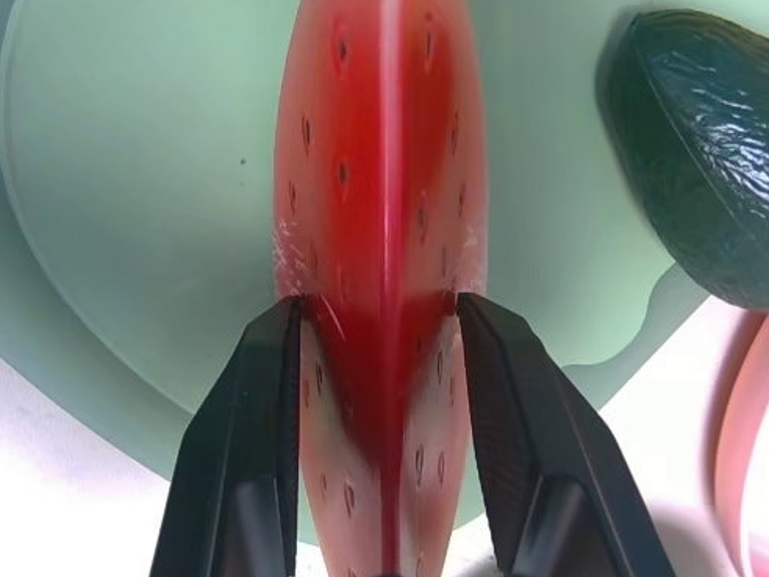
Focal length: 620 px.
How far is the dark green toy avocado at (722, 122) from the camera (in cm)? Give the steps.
Real size: about 6.8 cm
Edge pixels: (722, 19), (722, 297)
Apparent size = 297 - 19 = 278 px
Distance = focal length * real size / apparent size = 620 * 6.8 / 278 = 15.2 cm
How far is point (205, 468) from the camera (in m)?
0.08
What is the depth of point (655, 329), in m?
0.19
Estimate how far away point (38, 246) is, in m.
0.12
